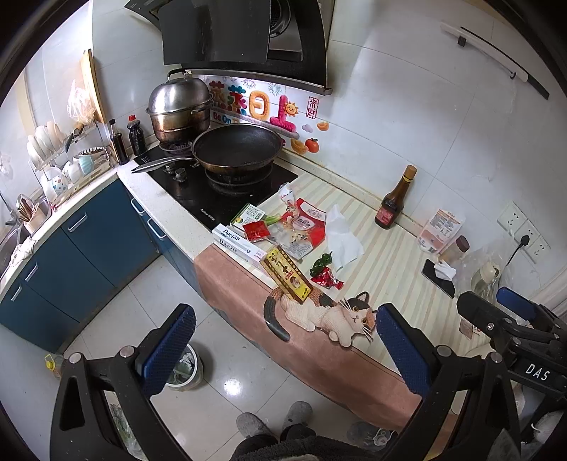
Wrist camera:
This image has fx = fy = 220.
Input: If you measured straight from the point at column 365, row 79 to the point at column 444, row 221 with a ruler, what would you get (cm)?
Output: They're about 50.2 cm apart.
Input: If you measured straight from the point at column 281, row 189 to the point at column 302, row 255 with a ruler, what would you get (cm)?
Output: They're about 26.6 cm apart.
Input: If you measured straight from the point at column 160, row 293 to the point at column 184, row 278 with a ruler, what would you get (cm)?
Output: They're about 20.3 cm apart.
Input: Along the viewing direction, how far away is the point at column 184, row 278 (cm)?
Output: Close to 131.9 cm.
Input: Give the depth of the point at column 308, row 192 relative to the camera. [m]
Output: 0.773 m or so.
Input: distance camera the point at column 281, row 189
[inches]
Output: Around 29.2 in.
